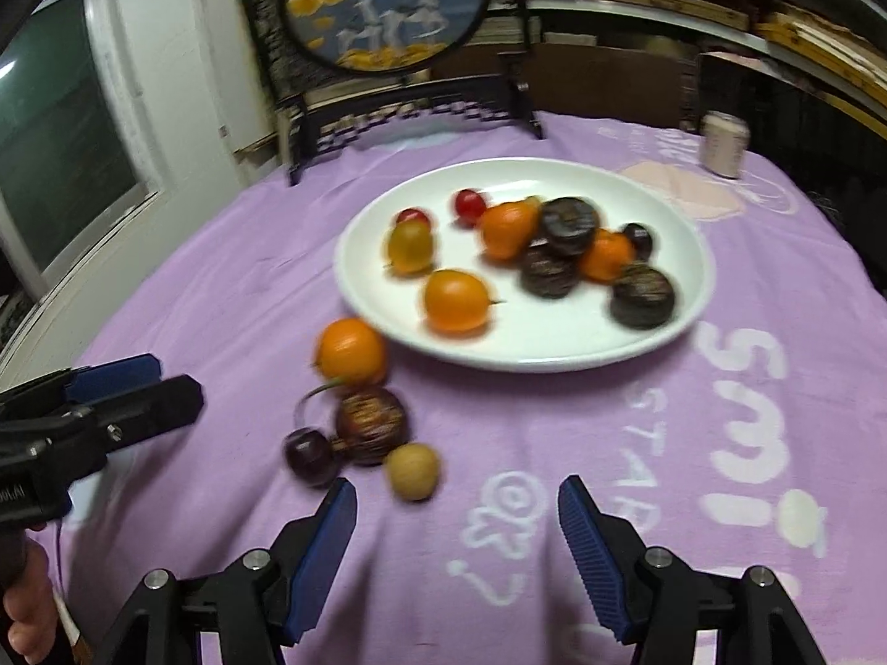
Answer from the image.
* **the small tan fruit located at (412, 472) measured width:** 24mm
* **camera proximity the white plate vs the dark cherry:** The dark cherry
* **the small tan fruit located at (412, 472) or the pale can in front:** The small tan fruit
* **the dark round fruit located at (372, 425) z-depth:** 169mm
